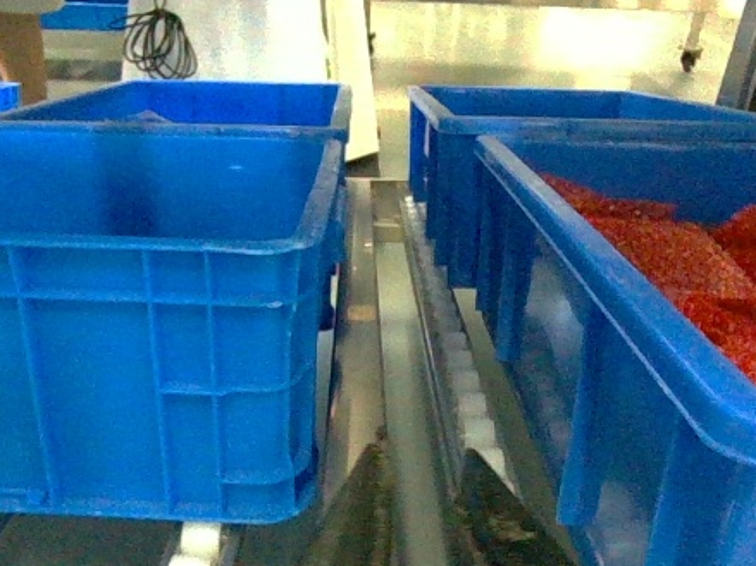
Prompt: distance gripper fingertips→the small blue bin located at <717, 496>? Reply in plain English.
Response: Around 0.172 metres to the small blue bin located at <717, 496>.

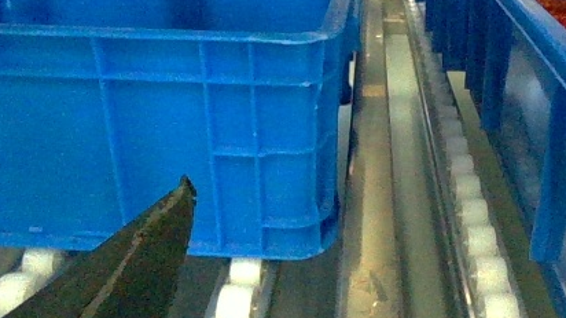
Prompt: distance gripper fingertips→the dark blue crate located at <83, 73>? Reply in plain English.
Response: Around 0.286 metres to the dark blue crate located at <83, 73>.

